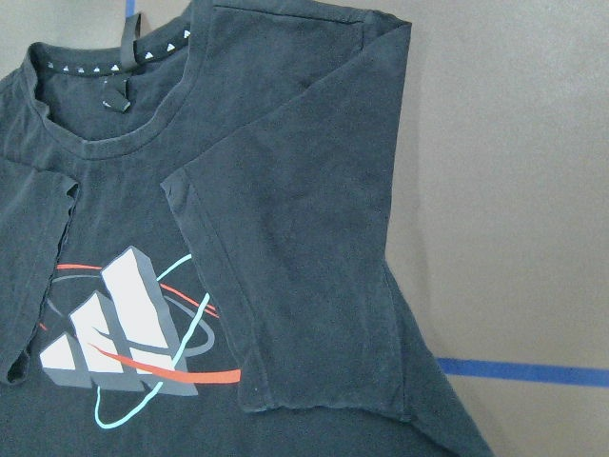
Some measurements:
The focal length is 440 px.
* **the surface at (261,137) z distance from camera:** 32.1 cm
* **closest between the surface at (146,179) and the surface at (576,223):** the surface at (576,223)
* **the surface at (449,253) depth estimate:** 27.0 cm
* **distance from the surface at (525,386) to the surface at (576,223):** 9.7 cm
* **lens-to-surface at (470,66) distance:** 27.7 cm
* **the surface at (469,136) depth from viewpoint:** 27.3 cm
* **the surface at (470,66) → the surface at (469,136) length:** 4.5 cm
